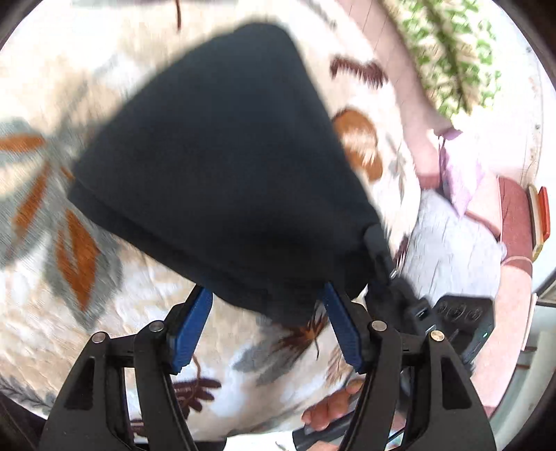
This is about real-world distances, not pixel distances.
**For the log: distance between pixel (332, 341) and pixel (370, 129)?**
Approx. 32.9 cm.

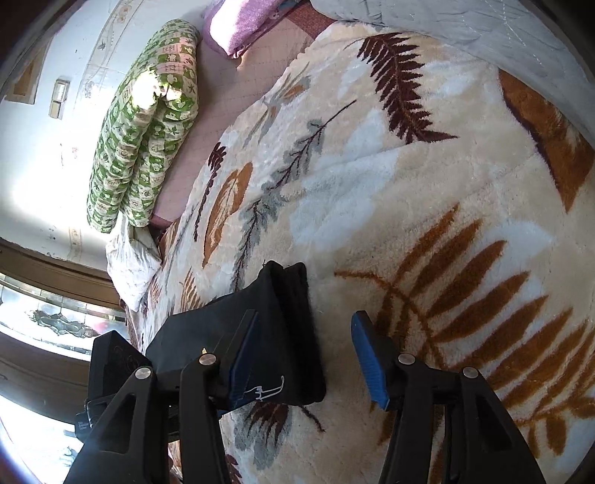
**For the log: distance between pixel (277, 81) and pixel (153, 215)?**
Approx. 51.7 cm.

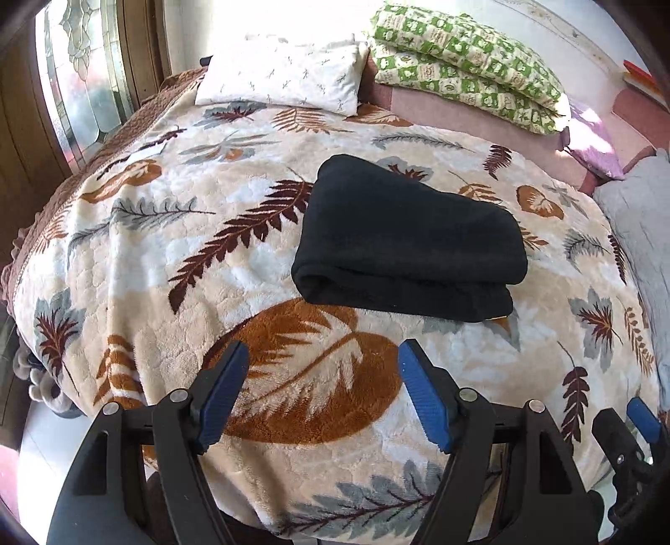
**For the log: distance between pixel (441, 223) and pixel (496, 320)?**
Approx. 10.7 cm.

